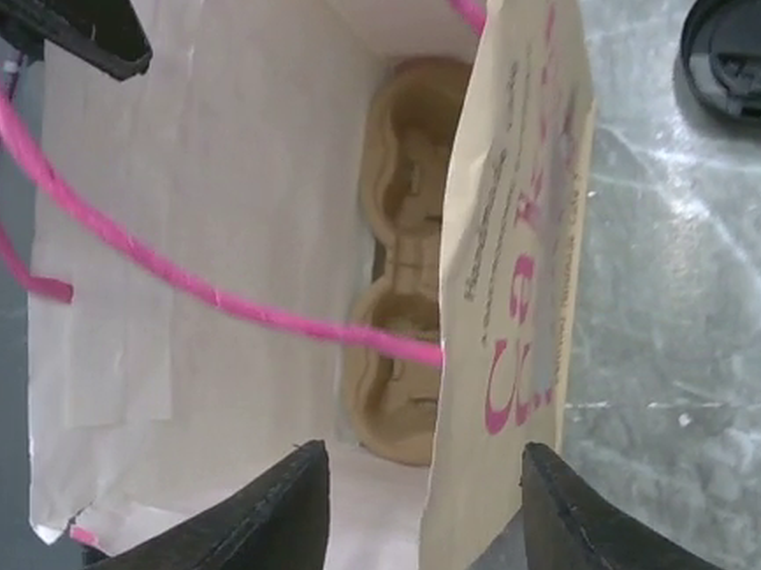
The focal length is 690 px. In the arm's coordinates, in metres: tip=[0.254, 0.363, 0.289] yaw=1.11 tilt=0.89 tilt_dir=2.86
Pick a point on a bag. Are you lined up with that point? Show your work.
Bag: pixel (227, 155)
Spot straight below the gripper: (545, 400)
Error right in the image ≈ -0.112 m
Error up in the image ≈ 0.105 m
Image right, in the arm's axes = (cos(yaw), sin(yaw)) = (cos(1.11), sin(1.11)) = (0.445, 0.896)
Image up, in the arm's axes = (-sin(yaw), cos(yaw)) = (-0.896, 0.445)
Move = error right × image right + error up × image up = -0.112 × (0.445, 0.896) + 0.105 × (-0.896, 0.445) = (-0.144, -0.054) m
New position = tip + move = (0.254, 0.363) + (-0.144, -0.054) = (0.110, 0.309) m
Distance to move = √((-0.144)² + (-0.054)²) = 0.154 m
Lined up (within 0.02 m)? 0.154 ≥ 0.02, so no
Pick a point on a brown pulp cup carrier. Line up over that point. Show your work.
Brown pulp cup carrier: pixel (391, 394)
Spot straight below the gripper: (545, 400)
Error right in the image ≈ -0.084 m
Error up in the image ≈ 0.004 m
Image right, in the arm's axes = (cos(yaw), sin(yaw)) = (cos(1.11), sin(1.11)) = (0.445, 0.896)
Image up, in the arm's axes = (-sin(yaw), cos(yaw)) = (-0.896, 0.445)
Move = error right × image right + error up × image up = -0.084 × (0.445, 0.896) + 0.004 × (-0.896, 0.445) = (-0.041, -0.073) m
New position = tip + move = (0.254, 0.363) + (-0.041, -0.073) = (0.213, 0.290) m
Distance to move = √((-0.041)² + (-0.073)²) = 0.084 m
Lined up before the move (within 0.02 m)? 0.084 ≥ 0.02, so no
